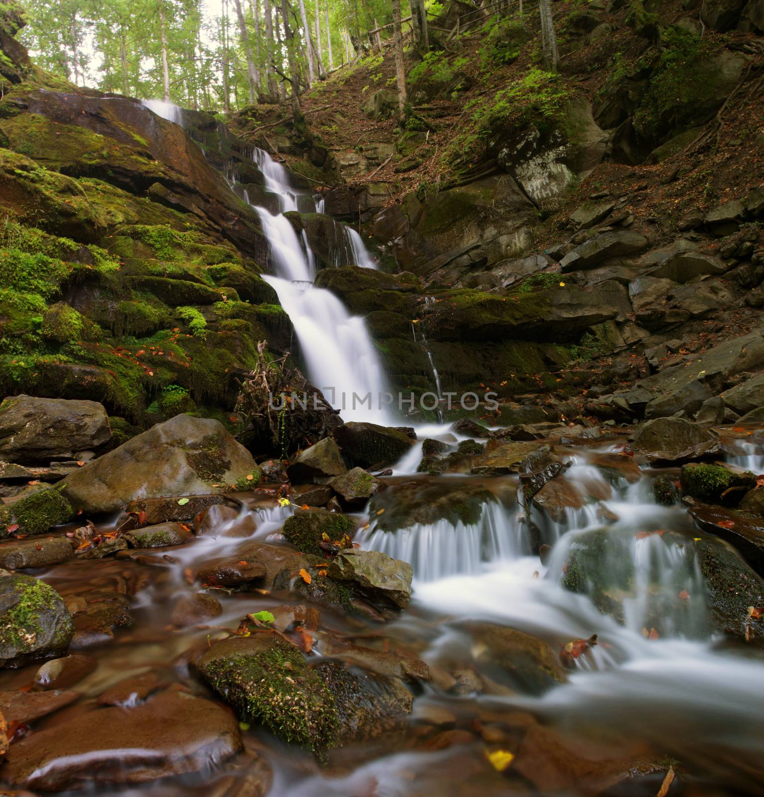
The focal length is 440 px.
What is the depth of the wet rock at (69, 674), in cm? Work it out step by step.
Endpoints: (33, 680), (96, 664)
Actual size ≈ 34.8 cm
Size in the image = √((96 − 33)² + (680 − 664)²) = 65 px
Distance = focal length × actual size / size in the image = 440 × 34.8 / 65 = 235.6 cm
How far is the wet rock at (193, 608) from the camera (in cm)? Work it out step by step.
Endpoints: (170, 620), (221, 604)
Actual size ≈ 39.8 cm
Size in the image = √((221 − 170)² + (620 − 604)²) = 53 px
Distance = focal length × actual size / size in the image = 440 × 39.8 / 53 = 330.4 cm
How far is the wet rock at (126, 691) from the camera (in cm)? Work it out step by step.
Endpoints: (100, 705), (154, 672)
Actual size ≈ 32.9 cm
Size in the image = √((154 − 100)² + (705 − 672)²) = 63 px
Distance = focal length × actual size / size in the image = 440 × 32.9 / 63 = 229.8 cm
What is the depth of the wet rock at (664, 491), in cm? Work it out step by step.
Endpoints: (666, 474), (666, 506)
Actual size ≈ 33.0 cm
Size in the image = 506 − 474 = 32 px
Distance = focal length × actual size / size in the image = 440 × 33.0 / 32 = 453.8 cm
